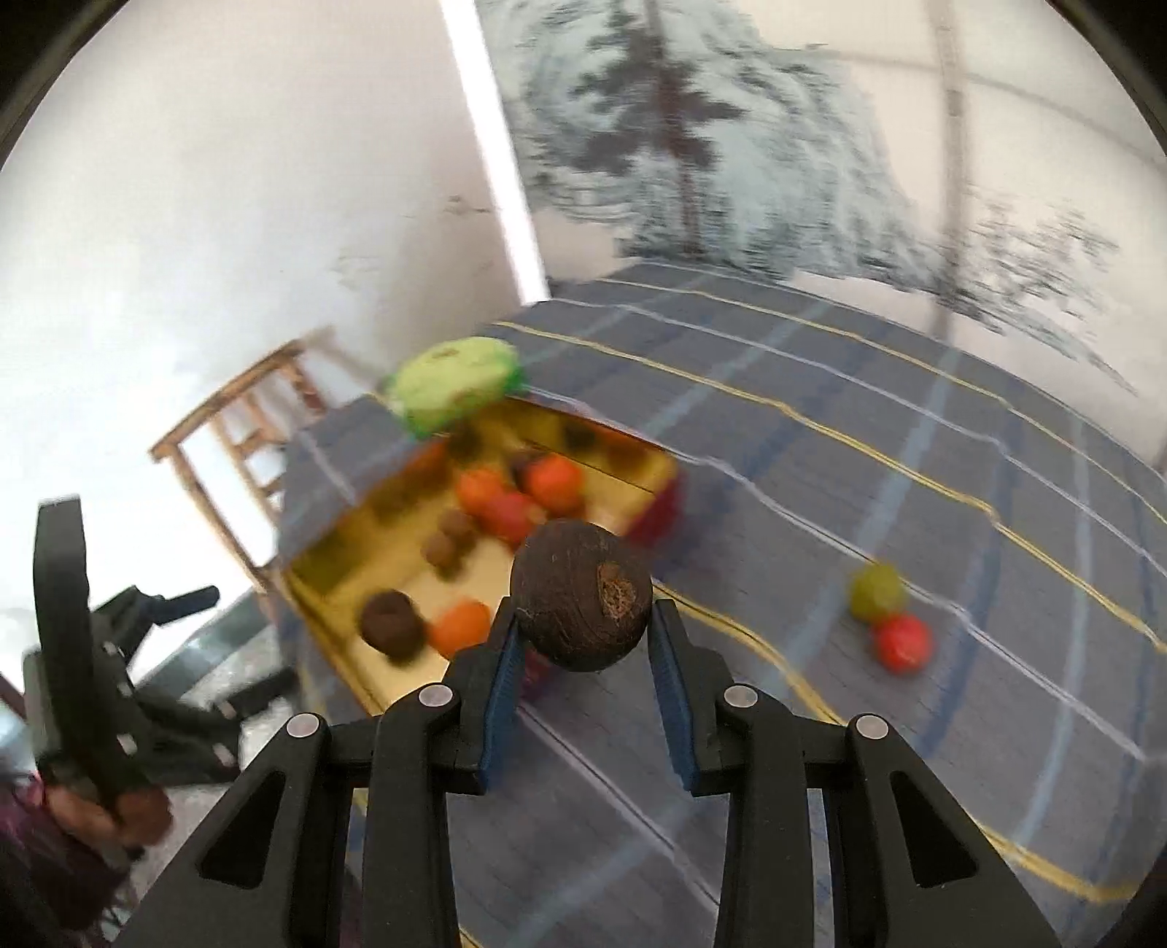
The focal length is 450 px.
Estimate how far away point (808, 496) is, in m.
0.303
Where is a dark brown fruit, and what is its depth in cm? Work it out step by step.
Pixel: (582, 595)
Edges: (512, 565), (646, 628)
Size in pixels = sqrt((646 - 512)^2 + (628 - 565)^2) = 148 px
True size ≈ 3.7 cm
Depth = focal length * true size / size in pixels = 450 * 3.7 / 148 = 11.2 cm
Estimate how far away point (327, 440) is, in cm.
48.0
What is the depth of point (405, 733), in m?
0.065
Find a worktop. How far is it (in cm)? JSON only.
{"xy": [949, 467], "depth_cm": 29.3}
